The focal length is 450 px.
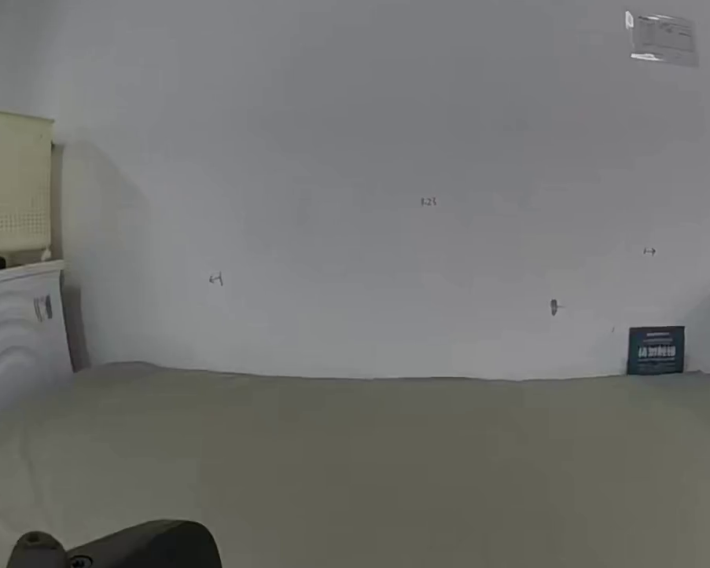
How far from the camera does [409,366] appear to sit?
48.06 inches

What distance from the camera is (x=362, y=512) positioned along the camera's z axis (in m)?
0.566

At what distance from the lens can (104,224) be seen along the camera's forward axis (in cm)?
144.7

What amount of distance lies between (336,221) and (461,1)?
2.346 ft

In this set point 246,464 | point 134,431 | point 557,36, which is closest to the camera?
point 246,464

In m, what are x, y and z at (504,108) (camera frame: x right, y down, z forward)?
(0.375, -0.477, 1.086)

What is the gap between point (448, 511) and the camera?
54.6 cm

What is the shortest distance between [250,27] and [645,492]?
1519 mm

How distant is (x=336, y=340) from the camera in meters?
1.266

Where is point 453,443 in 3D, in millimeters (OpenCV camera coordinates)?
(168, 287, 753)

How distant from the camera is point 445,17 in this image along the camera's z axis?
1095 millimetres

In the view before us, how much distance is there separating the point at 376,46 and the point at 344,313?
2.471ft

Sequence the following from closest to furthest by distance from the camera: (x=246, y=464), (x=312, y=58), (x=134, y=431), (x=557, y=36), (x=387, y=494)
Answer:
1. (x=387, y=494)
2. (x=246, y=464)
3. (x=134, y=431)
4. (x=557, y=36)
5. (x=312, y=58)

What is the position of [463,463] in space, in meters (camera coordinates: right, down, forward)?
(0.168, 0.295, 0.678)

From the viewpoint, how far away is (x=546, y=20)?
102.5 centimetres

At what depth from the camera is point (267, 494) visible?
62.3 centimetres

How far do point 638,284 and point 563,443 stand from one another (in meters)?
0.608

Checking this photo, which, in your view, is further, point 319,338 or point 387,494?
point 319,338

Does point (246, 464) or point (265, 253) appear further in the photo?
point (265, 253)

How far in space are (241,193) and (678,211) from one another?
1248 millimetres

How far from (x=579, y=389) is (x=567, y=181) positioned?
1.805 ft

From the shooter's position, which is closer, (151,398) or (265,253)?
(151,398)

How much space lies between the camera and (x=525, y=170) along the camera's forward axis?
1090mm
